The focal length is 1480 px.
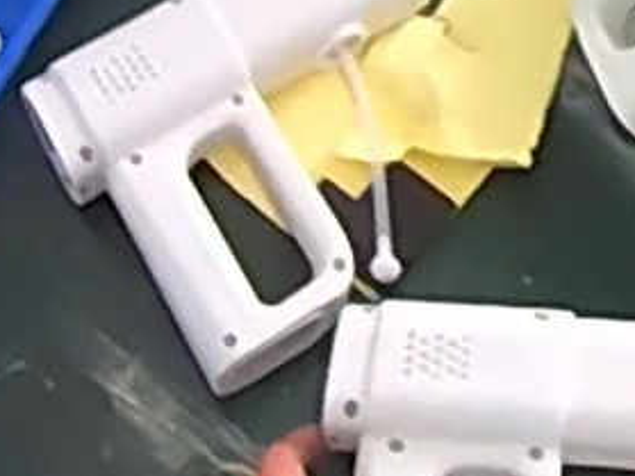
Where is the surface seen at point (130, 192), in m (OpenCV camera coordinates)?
(-0.093, -0.023, 0.737)

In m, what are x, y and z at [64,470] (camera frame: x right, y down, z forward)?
(-0.124, 0.113, 0.732)

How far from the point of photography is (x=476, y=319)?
0.668 m

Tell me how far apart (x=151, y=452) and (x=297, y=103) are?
0.196 m

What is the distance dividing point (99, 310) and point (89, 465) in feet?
0.251

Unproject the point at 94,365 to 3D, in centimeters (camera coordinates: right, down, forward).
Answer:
(-11.2, 6.4, 74.6)

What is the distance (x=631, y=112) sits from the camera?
2.468 feet

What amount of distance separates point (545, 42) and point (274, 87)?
148 mm

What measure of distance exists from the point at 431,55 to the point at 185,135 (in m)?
0.150

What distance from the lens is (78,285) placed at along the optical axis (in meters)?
0.753

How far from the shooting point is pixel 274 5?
0.753 metres

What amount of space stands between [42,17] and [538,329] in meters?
0.320

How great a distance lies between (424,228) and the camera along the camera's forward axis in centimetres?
76.2

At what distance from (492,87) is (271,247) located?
0.493 ft

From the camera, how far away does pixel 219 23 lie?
0.745m

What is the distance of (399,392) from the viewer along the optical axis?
64.8cm

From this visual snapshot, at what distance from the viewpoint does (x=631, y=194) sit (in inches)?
30.36

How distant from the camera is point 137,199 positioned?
0.740m
